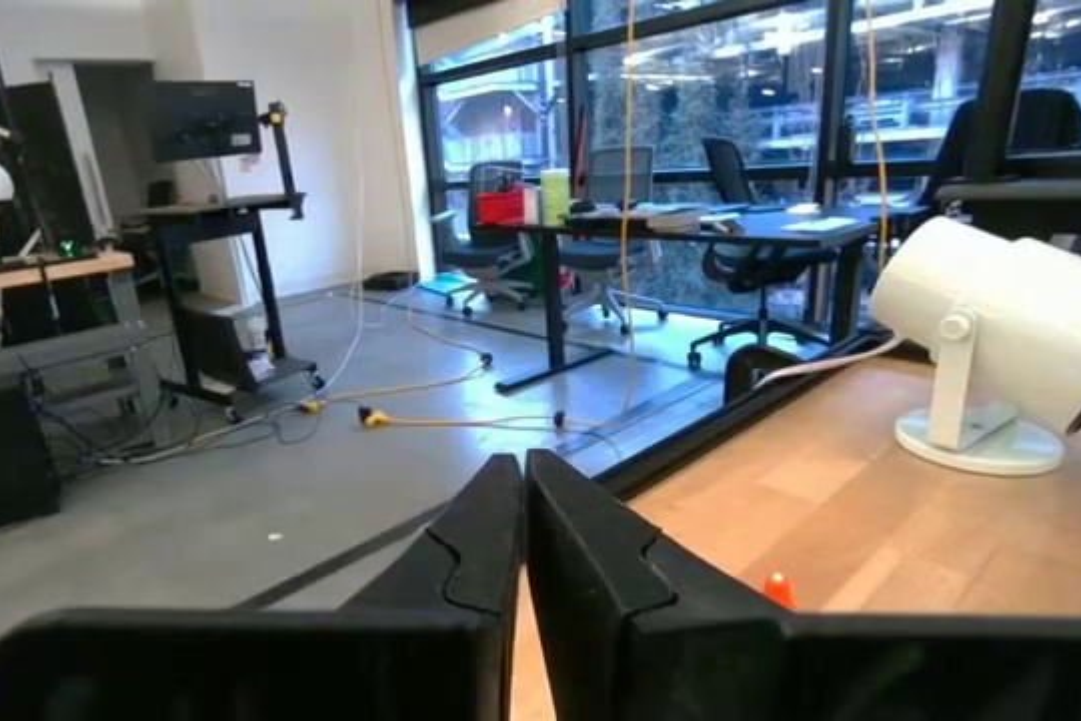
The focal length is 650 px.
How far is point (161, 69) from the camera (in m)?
4.568
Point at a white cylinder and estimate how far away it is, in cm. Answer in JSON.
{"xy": [1027, 287], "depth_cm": 42.5}
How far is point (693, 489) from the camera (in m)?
0.481
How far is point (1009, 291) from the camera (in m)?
0.430
